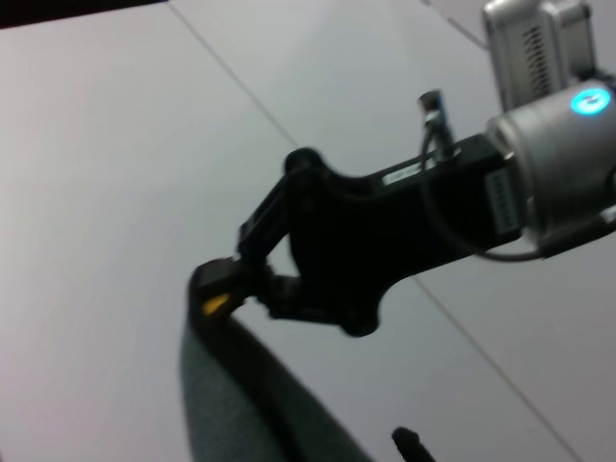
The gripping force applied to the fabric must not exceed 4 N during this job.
Operator: Estimate depth: pixel column 434, row 17.
Robot: 31.9 inches
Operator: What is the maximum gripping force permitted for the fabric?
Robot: 4 N
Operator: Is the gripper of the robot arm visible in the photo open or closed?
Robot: Closed
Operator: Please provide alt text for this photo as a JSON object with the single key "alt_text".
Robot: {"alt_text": "A black and silver robot arm with grey fabric at its tip, seen against a white surface with thin dark seams."}
Operator: Depth to the spot located at column 116, row 145, please.
Robot: 22.2 inches
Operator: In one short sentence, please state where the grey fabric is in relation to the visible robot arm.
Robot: The grey fabric hangs from the tip of the robot arm.
Operator: How far does the camera sit from pixel column 464, row 409?
Robot: 18.3 inches
